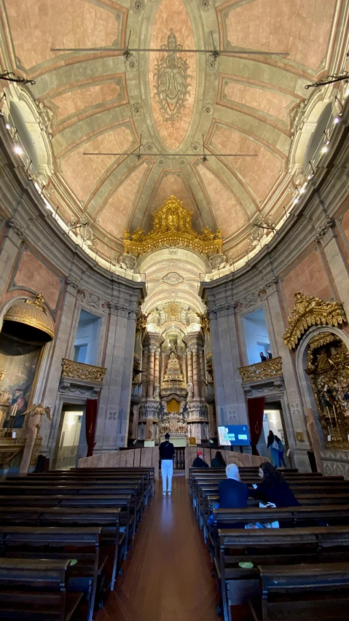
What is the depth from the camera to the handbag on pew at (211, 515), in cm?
267.6
